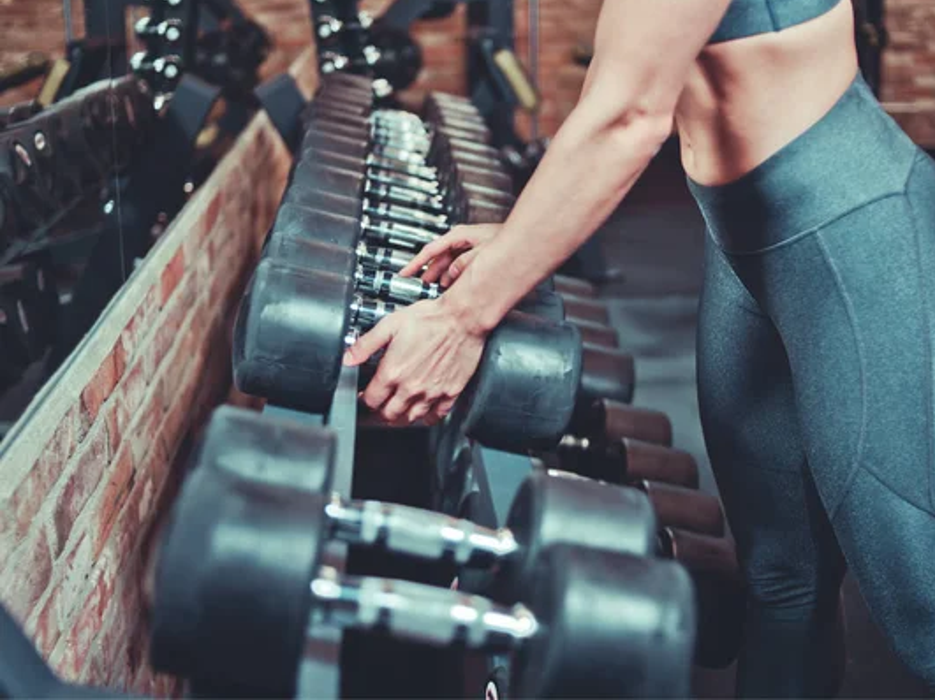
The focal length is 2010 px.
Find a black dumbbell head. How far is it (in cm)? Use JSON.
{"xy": [236, 583], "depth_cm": 116.0}
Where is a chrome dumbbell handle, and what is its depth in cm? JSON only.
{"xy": [421, 612], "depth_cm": 119.9}
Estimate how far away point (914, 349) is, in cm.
155.3
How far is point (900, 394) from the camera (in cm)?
155.5
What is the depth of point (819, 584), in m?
1.798
